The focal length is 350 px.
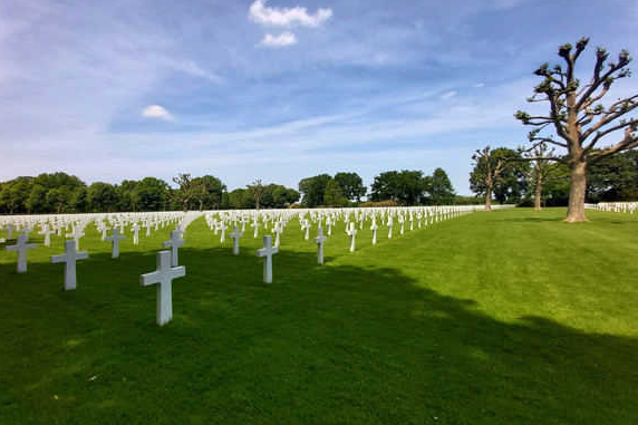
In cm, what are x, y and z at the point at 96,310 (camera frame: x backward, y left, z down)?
(-499, 325, 144)

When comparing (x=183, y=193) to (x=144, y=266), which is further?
(x=183, y=193)

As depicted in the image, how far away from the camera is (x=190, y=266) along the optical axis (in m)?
8.56

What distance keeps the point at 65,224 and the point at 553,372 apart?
2649cm

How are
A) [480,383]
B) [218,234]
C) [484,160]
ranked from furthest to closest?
[484,160], [218,234], [480,383]

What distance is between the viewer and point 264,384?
3069mm

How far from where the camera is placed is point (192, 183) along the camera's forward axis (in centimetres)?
5563

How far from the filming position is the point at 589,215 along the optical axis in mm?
27237

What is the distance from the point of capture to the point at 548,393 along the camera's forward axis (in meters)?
3.03

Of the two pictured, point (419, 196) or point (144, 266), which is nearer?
point (144, 266)

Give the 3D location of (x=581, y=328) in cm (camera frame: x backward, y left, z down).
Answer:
(-451, -337, 149)

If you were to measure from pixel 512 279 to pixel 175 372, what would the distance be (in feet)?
21.5

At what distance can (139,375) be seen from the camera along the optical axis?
3.19 m

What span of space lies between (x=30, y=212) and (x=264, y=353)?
80510mm

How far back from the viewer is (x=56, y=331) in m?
4.20

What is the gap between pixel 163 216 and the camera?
1065 inches

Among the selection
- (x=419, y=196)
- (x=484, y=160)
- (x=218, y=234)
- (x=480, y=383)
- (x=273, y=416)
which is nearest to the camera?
(x=273, y=416)

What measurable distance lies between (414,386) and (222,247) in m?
10.4

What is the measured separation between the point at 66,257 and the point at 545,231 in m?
17.8

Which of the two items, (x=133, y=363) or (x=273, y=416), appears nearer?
(x=273, y=416)

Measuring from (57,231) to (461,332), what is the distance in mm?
20460

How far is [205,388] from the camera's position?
9.82 feet

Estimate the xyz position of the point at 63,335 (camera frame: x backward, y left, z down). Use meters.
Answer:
(-4.09, 3.07, 1.47)
